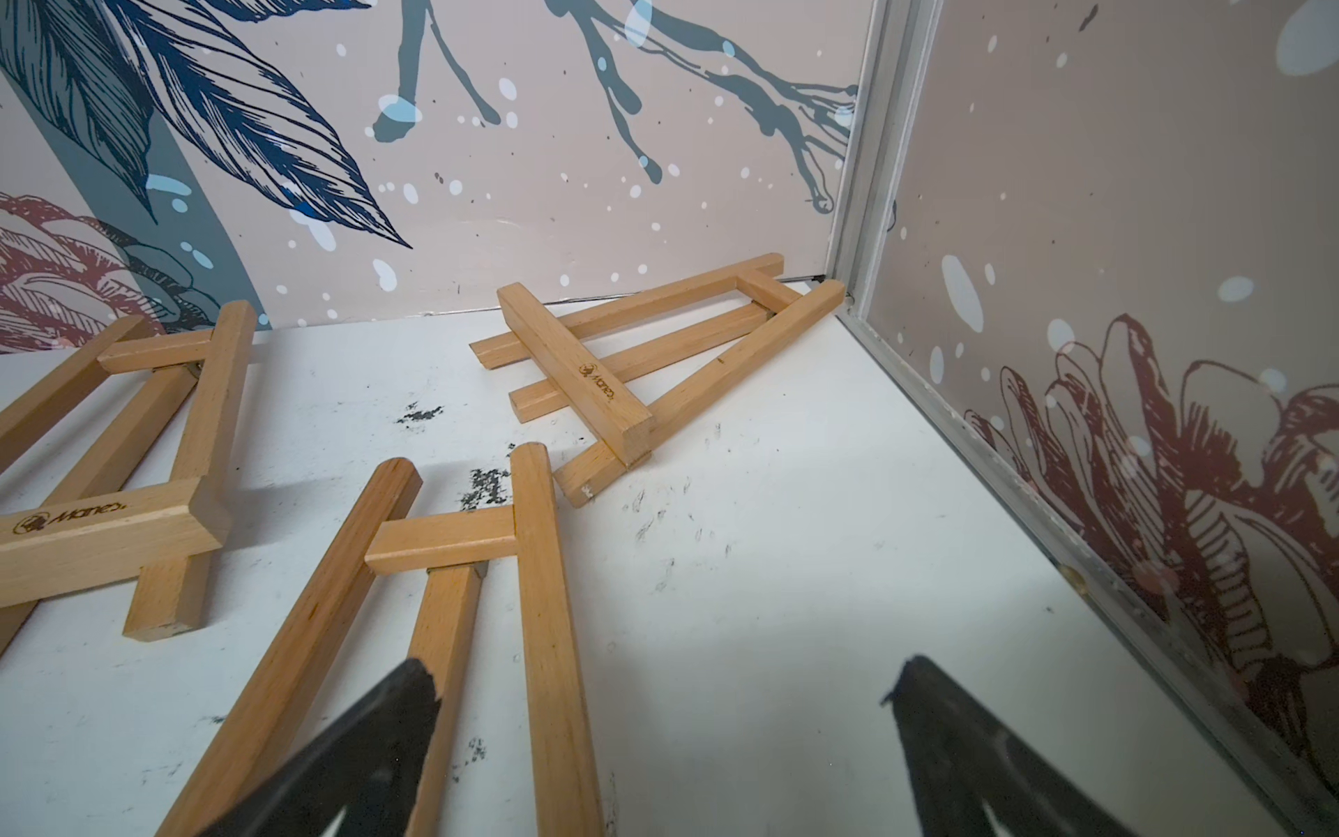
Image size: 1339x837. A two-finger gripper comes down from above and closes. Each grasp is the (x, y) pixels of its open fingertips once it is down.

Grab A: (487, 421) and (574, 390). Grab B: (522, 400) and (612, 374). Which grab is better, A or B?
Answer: B

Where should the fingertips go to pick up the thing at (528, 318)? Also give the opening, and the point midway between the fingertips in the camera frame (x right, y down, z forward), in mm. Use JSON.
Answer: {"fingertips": [[527, 417], [610, 364]], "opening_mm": 71, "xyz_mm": [-61, -15, 307]}

